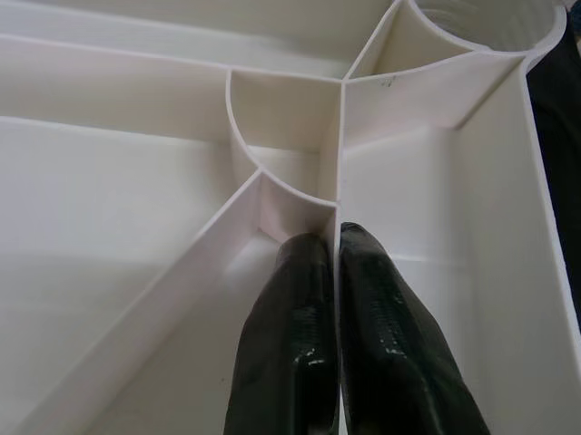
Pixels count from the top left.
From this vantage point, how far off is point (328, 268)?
about 7.7cm
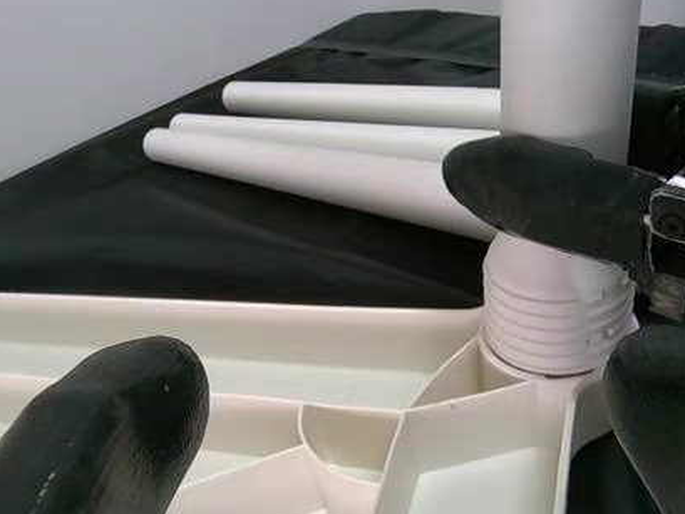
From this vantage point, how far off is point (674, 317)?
about 16.7cm
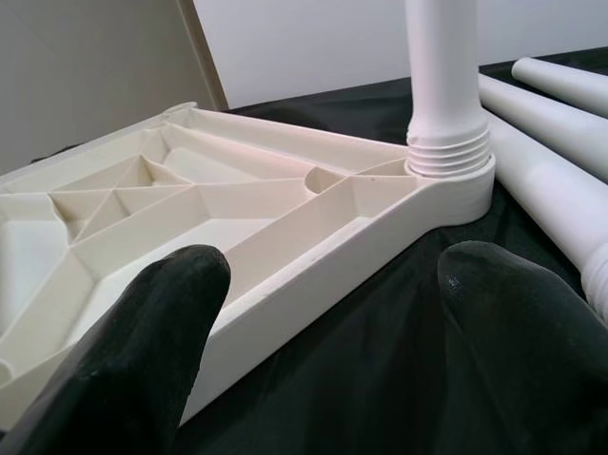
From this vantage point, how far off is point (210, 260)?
about 9.0cm
